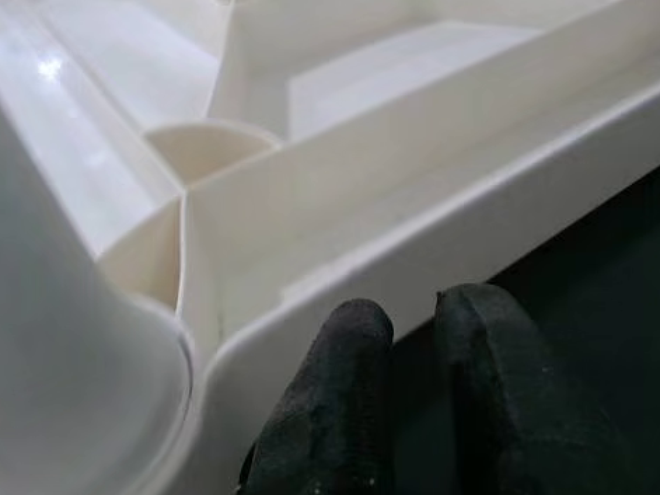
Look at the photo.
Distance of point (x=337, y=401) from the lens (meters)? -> 0.069 m
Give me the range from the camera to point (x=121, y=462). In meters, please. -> 0.081 m
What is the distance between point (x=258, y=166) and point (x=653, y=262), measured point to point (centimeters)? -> 10.1 cm
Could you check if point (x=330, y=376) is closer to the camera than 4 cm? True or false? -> False
